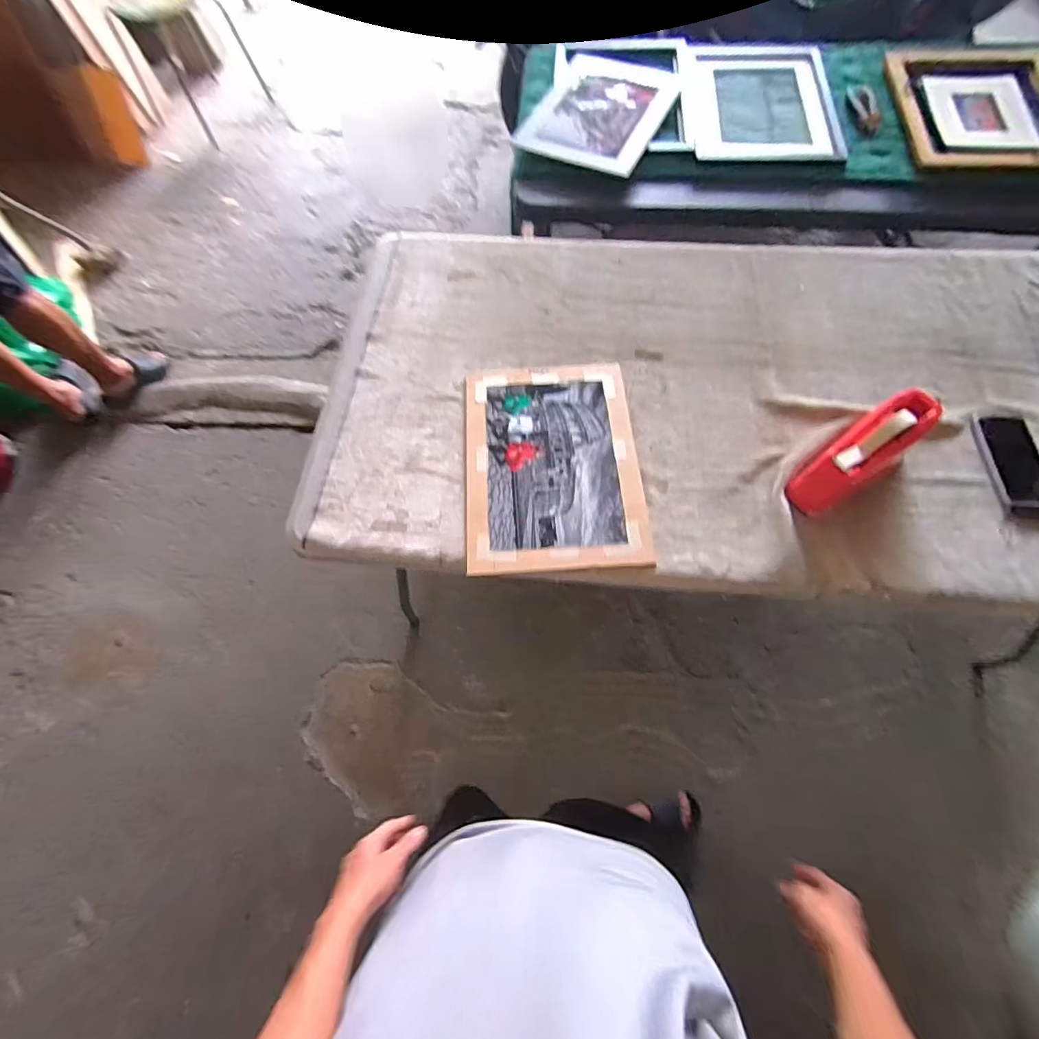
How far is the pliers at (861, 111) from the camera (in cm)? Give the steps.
Edge pixels: (855, 85), (872, 136)
Actual size across the line of sight ≈ 12.4 cm
Size in pixels = sqrt((872 - 855)^2 + (136 - 85)^2) = 54 px
Focal length ≈ 500 px
Distance from the camera = focal length * actual size / size in pixels = 500 * 12.4 / 54 = 114.8 cm
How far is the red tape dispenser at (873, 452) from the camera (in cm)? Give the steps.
Edge pixels: (790, 507), (935, 397)
Actual size across the line of sight ≈ 26.3 cm
Size in pixels = sqrt((935 - 790)^2 + (507 - 397)^2) = 182 px
Distance from the camera = focal length * actual size / size in pixels = 500 * 26.3 / 182 = 72.3 cm
